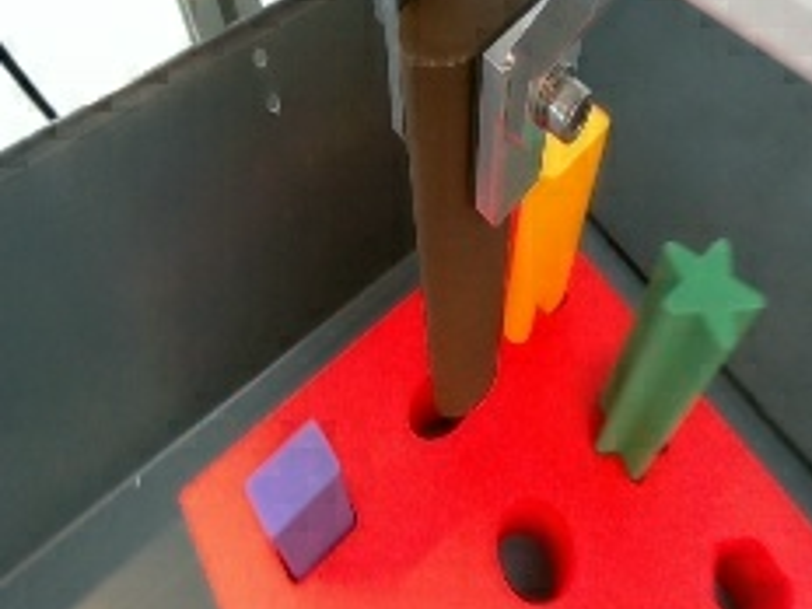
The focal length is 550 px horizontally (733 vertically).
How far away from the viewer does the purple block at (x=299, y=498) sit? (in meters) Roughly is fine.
0.21 m
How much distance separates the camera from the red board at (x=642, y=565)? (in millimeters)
244 mm
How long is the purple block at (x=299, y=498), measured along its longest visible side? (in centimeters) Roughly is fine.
5 cm
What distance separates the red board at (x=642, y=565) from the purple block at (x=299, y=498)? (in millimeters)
154 mm
